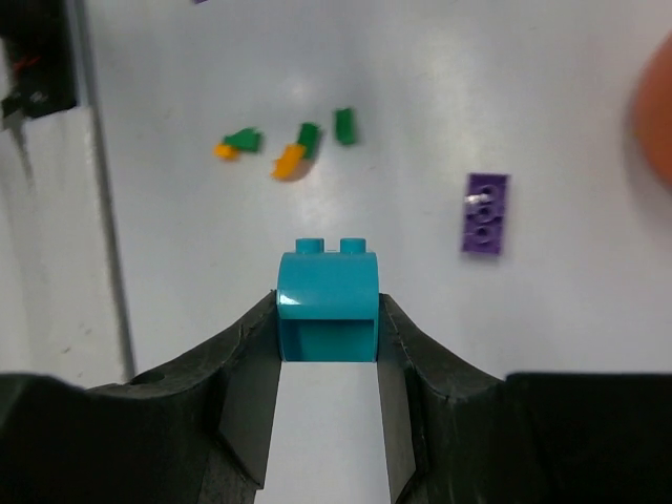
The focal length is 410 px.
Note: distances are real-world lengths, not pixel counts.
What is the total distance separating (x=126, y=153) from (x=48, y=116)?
0.365 feet

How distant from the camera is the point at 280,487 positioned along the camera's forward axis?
0.385 meters

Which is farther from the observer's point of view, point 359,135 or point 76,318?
point 76,318

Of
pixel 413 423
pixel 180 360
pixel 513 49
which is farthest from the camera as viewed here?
pixel 513 49

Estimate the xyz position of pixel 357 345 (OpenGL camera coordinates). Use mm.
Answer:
(5, -34, -146)

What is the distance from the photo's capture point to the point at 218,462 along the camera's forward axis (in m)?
0.073

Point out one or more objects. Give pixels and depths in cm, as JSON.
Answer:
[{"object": "teal brick", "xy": [327, 299], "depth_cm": 12.8}]

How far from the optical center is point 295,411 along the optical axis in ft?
1.254

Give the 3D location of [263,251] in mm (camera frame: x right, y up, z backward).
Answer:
(-77, -2, -393)

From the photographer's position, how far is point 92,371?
0.435m

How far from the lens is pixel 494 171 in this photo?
1.120 feet

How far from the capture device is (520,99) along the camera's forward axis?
13.27 inches

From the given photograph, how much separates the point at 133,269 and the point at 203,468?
41.3 cm

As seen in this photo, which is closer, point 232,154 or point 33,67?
point 232,154

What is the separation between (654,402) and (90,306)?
0.503m

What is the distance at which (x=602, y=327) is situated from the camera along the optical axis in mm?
320

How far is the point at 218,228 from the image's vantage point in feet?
1.329

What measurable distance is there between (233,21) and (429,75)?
204 millimetres
